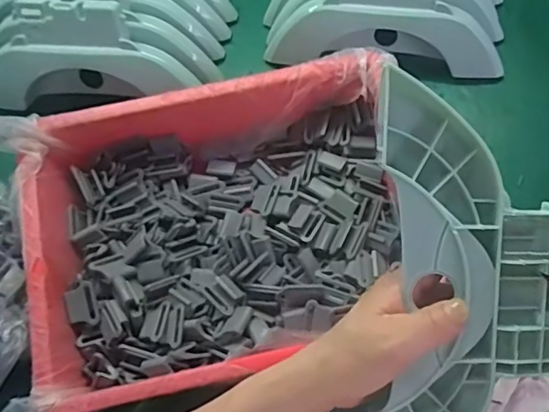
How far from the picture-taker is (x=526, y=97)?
569 mm

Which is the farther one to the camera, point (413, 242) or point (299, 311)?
point (299, 311)

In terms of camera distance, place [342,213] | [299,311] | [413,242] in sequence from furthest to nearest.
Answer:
[342,213] → [299,311] → [413,242]

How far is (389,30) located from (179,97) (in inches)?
8.77

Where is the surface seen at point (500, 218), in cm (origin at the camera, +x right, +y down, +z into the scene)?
(13.1, 0.7, 30.7)

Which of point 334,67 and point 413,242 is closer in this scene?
point 413,242

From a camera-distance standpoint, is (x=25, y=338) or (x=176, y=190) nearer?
(x=25, y=338)

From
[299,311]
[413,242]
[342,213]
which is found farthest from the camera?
[342,213]

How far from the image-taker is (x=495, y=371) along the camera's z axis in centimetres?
31.6

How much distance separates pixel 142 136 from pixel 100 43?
0.097 m

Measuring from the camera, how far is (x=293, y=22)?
23.16 inches

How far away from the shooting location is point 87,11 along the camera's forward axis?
0.561m

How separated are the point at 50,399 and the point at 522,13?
1.991 ft

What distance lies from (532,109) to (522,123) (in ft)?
0.068

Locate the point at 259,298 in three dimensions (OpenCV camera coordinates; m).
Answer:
(-0.010, 0.085, 0.518)

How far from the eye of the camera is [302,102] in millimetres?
540

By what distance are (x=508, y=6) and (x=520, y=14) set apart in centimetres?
1.8

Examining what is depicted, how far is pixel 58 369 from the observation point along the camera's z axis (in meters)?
0.497

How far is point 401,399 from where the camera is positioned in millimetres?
324

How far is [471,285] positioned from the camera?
31.1 centimetres

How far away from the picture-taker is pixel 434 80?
60.2 centimetres

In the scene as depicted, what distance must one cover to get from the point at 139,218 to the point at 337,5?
28.5cm

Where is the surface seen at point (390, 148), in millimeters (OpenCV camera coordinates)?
(69, -33, 322)
